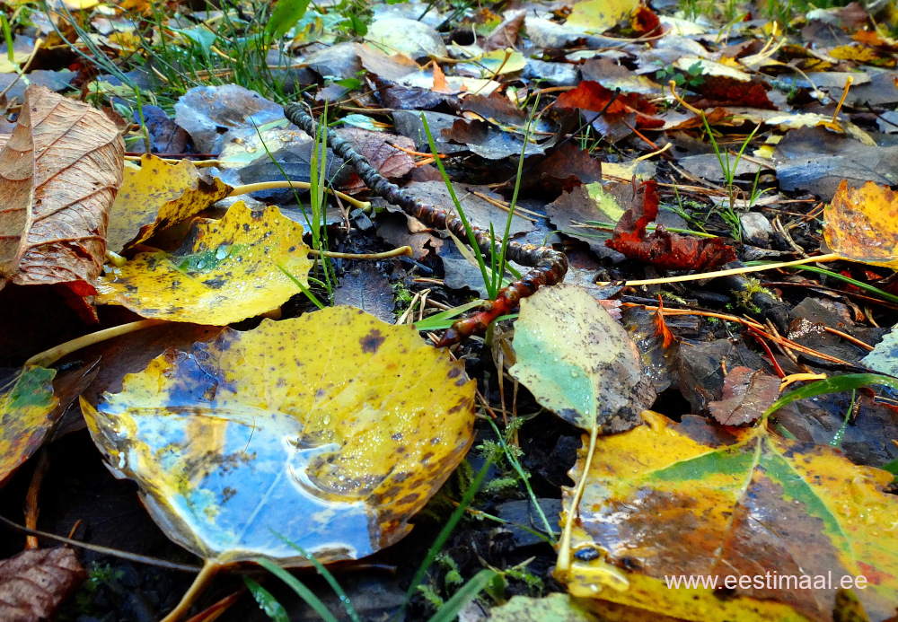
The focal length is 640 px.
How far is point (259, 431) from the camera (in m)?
0.093
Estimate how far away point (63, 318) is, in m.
0.109
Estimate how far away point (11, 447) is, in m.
0.090
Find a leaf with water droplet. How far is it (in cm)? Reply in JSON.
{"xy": [289, 436], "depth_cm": 9.3}
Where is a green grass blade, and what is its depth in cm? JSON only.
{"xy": [459, 209], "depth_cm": 11.6}
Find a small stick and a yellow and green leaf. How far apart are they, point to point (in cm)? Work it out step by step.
Small stick: at (296, 185), depth: about 15.2 cm
Yellow and green leaf: at (215, 271), depth: about 11.9 cm
Offset in the image plane: about 2.4 cm
Depth offset = 15.2 - 11.9 = 3.3 cm
Distance = sqrt(offset in the image plane^2 + depth offset^2) = sqrt(2.4^2 + 3.3^2) = 4.1 cm
